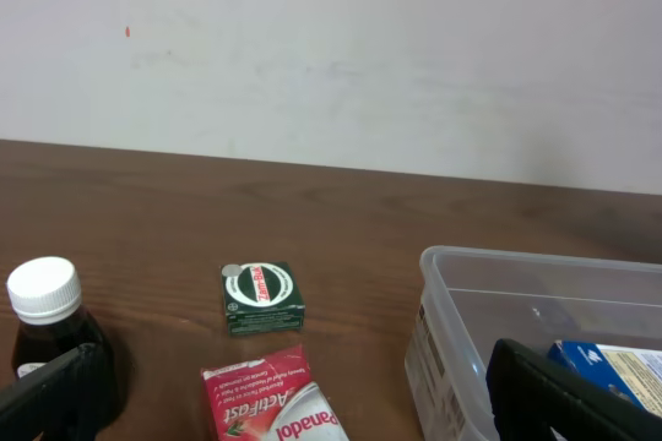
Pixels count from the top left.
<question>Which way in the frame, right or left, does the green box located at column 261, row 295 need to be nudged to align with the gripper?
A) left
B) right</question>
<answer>B) right</answer>
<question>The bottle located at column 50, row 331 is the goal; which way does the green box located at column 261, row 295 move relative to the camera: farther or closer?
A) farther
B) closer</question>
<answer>B) closer</answer>
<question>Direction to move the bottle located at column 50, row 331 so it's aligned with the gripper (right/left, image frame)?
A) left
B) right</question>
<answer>B) right</answer>
